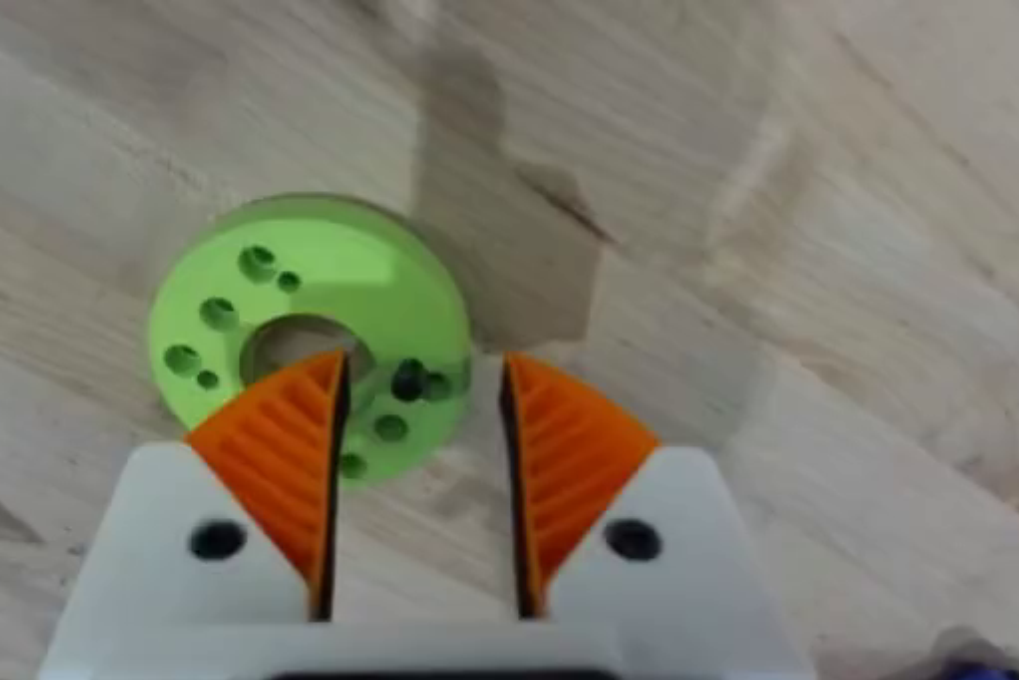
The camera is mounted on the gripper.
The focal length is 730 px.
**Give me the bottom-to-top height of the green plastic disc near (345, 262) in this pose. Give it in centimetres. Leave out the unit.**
2.1

